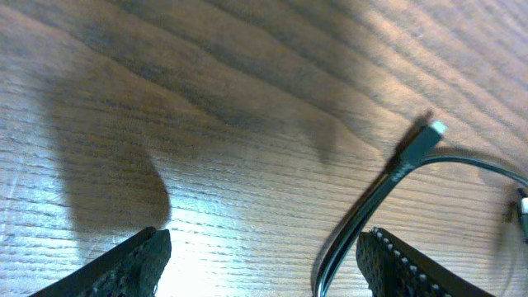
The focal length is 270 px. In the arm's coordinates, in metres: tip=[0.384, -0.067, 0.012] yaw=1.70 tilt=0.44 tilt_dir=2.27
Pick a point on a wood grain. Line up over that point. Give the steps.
Wood grain: at (208, 116)
Where the gripper would land: (245, 216)
Offset right in the picture ≈ -0.015 m
Offset up in the picture ≈ 0.043 m
Picture right, in the arm's axes = (cos(yaw), sin(yaw)) = (cos(1.70), sin(1.70)) = (-0.129, 0.992)
Picture up, in the arm's axes = (-sin(yaw), cos(yaw)) = (-0.992, -0.129)
Move = offset right · picture right + offset up · picture up = -0.015 · (-0.129, 0.992) + 0.043 · (-0.992, -0.129) = (-0.041, -0.020) m
New position = tip + move = (0.384, -0.067) + (-0.041, -0.020) = (0.343, -0.087) m
Length of the move = √((-0.041)² + (-0.020)²) = 0.046 m
Lined up before moving (within 0.02 m)? 0.046 ≥ 0.02, so no
